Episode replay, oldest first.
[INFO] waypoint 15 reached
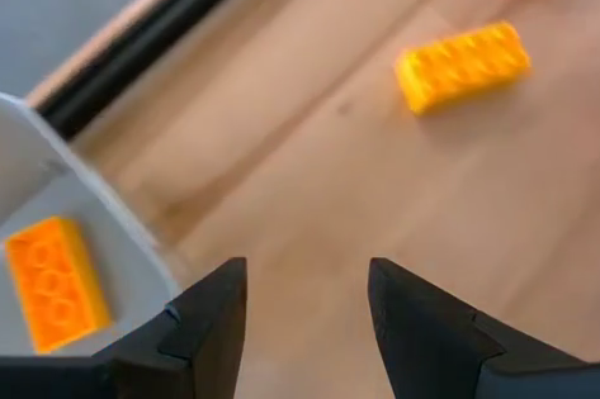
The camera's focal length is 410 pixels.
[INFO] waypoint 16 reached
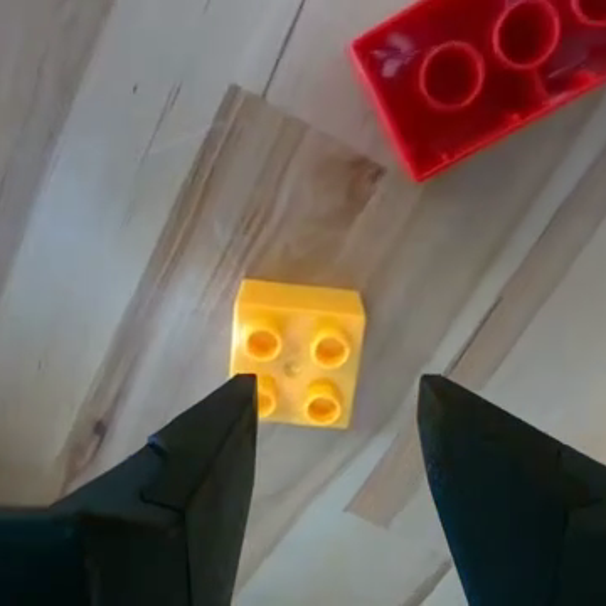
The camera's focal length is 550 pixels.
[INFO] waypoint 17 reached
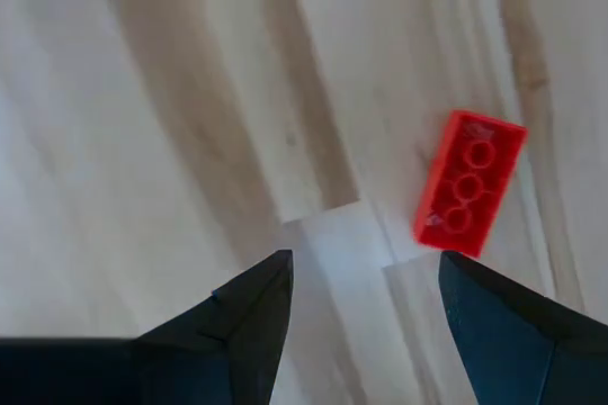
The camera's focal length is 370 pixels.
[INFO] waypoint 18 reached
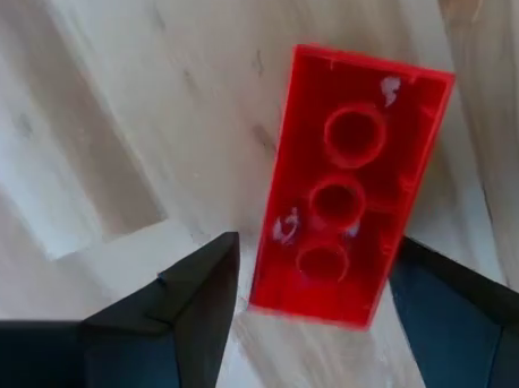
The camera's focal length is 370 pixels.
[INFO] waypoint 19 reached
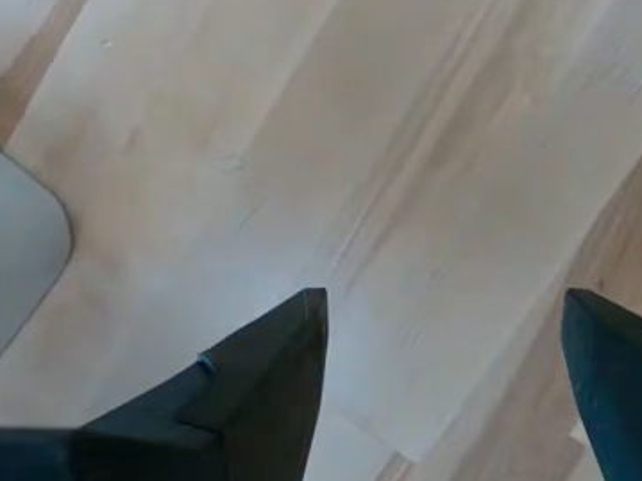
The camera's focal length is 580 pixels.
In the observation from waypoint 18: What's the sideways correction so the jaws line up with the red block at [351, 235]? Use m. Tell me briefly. Approximately 0.005 meters to the right.
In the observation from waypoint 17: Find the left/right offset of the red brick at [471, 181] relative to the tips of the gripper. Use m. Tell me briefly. Around 0.051 meters to the right.
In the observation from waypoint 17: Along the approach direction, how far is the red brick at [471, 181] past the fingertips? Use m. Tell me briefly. Looks like 0.067 meters.
